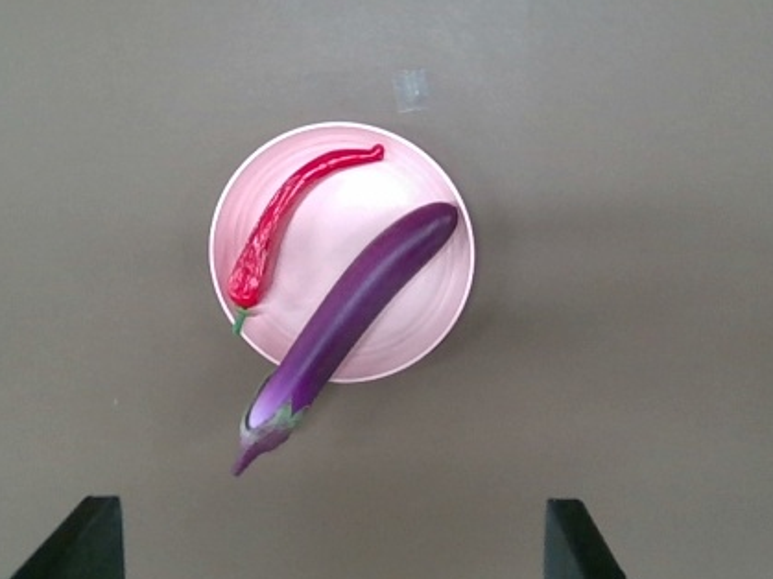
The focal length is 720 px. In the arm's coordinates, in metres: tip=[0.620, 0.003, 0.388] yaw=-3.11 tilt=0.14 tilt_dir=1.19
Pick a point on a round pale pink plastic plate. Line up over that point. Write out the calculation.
Round pale pink plastic plate: at (353, 203)
Spot straight below the gripper: (395, 223)
Error right in the image ≈ -0.033 m
Error up in the image ≈ 0.010 m
Image right, in the arm's axes = (cos(yaw), sin(yaw)) = (cos(-3.11), sin(-3.11)) = (-1.000, -0.032)
Image up, in the arm's axes = (-sin(yaw), cos(yaw)) = (0.032, -1.000)
Move = error right × image right + error up × image up = -0.033 × (-1.000, -0.032) + 0.010 × (0.032, -1.000) = (0.033, -0.009) m
Target = tip + move = (0.620, 0.003) + (0.033, -0.009) = (0.653, -0.006) m
Distance to move = √(0.033² + (-0.009)²) = 0.034 m
Lined up before the move (within 0.02 m)? 0.034 ≥ 0.02, so no
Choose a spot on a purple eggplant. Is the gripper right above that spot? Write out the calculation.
Purple eggplant: at (416, 236)
Spot straight below the gripper: (395, 223)
Error right in the image ≈ 0.015 m
Error up in the image ≈ -0.007 m
Image right, in the arm's axes = (cos(yaw), sin(yaw)) = (cos(-3.11), sin(-3.11)) = (-1.000, -0.032)
Image up, in the arm's axes = (-sin(yaw), cos(yaw)) = (0.032, -1.000)
Move = error right × image right + error up × image up = 0.015 × (-1.000, -0.032) + (-0.007) × (0.032, -1.000) = (-0.015, 0.007) m
Target = tip + move = (0.620, 0.003) + (-0.015, 0.007) = (0.605, 0.010) m
Distance to move = √((-0.015)² + 0.007²) = 0.017 m
Lined up (within 0.02 m)? 0.017 < 0.02, so yes
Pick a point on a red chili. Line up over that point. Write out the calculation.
Red chili: at (255, 262)
Spot straight below the gripper: (395, 223)
Error right in the image ≈ -0.103 m
Error up in the image ≈ -0.029 m
Image right, in the arm's axes = (cos(yaw), sin(yaw)) = (cos(-3.11), sin(-3.11)) = (-1.000, -0.032)
Image up, in the arm's axes = (-sin(yaw), cos(yaw)) = (0.032, -1.000)
Move = error right × image right + error up × image up = -0.103 × (-1.000, -0.032) + (-0.029) × (0.032, -1.000) = (0.102, 0.032) m
Target = tip + move = (0.620, 0.003) + (0.102, 0.032) = (0.722, 0.035) m
Distance to move = √(0.102² + 0.032²) = 0.107 m
Lined up before the move (within 0.02 m)? 0.107 ≥ 0.02, so no
